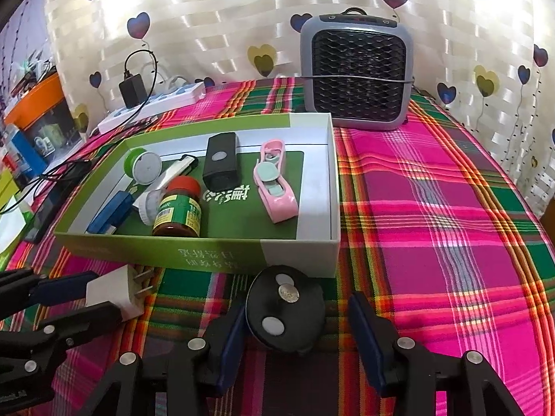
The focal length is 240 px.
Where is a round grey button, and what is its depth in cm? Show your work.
Location: (272, 326)
Edge pixels: (264, 317), (281, 334)
Span in pixels = sqrt((281 - 264)^2 + (334 - 317)^2) = 24 px
True span: about 1.1 cm
Depth = focal length * true span / span in pixels = 240 * 1.1 / 24 = 11.0 cm
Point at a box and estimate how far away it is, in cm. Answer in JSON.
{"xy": [307, 133], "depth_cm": 21.5}
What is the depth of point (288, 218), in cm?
15.9
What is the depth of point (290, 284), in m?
0.118
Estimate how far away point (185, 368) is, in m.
0.062
